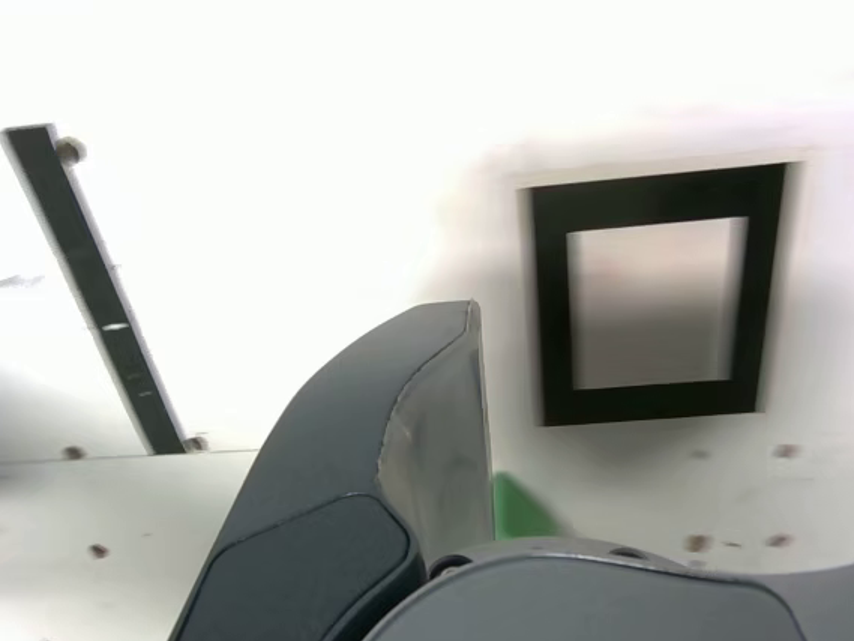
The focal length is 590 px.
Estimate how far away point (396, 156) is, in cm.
21.3
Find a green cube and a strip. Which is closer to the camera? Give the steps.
Green cube: pixel (521, 508), depth ≈ 28.4 cm
Strip: pixel (95, 294), depth ≈ 24.5 cm
Compare the depths: 24.5 < 28.4
Closer: strip
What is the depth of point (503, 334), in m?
0.245
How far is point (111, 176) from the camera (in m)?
0.221
